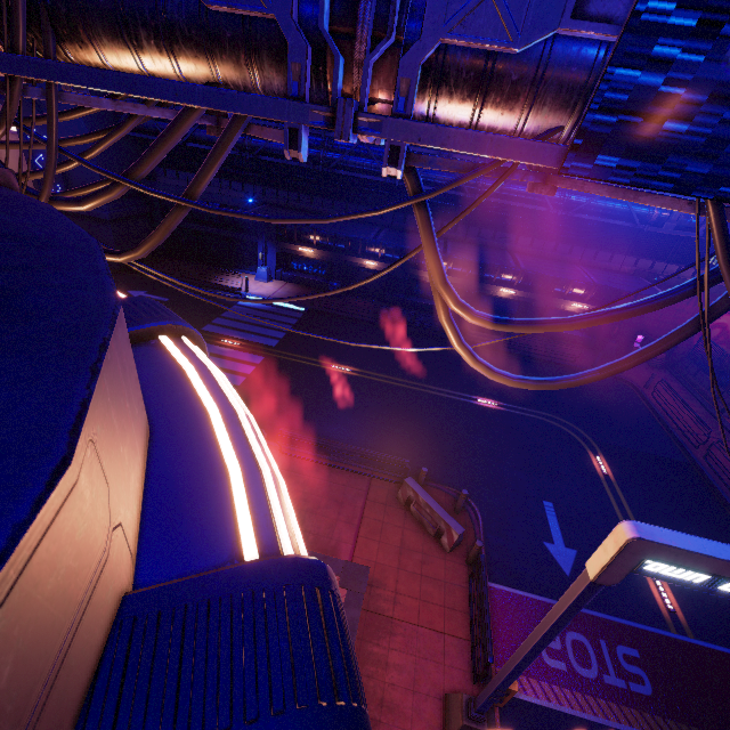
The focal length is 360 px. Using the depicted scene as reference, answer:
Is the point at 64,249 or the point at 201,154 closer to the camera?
the point at 64,249

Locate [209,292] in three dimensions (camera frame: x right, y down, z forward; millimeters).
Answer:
(-2684, -1249, 6293)

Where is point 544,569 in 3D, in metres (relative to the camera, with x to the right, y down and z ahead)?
(5.81, 6.63, 11.81)

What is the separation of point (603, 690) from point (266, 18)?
14.9 meters

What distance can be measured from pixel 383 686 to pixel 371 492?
18.0 ft

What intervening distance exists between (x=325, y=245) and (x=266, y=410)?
16.7 meters

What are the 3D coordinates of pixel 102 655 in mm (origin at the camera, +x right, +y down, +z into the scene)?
(-685, 756, 951)

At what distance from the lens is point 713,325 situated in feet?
80.7

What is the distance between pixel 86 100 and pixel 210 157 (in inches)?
66.8

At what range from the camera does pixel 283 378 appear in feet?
61.0

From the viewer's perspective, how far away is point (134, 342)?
7.73ft

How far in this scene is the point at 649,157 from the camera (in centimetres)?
324

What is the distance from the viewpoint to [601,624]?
34.9 ft

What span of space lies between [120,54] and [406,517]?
12832 mm

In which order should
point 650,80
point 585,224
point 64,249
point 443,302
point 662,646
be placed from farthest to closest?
point 585,224 → point 662,646 → point 443,302 → point 650,80 → point 64,249

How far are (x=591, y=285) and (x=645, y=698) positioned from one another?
22851 mm

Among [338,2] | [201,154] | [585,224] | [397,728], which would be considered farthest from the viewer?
[201,154]

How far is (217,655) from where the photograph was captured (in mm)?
986

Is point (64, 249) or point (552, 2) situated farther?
point (552, 2)

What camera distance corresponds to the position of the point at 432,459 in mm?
15289

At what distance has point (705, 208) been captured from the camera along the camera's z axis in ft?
12.9

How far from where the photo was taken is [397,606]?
1006cm

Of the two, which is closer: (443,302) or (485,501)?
(443,302)
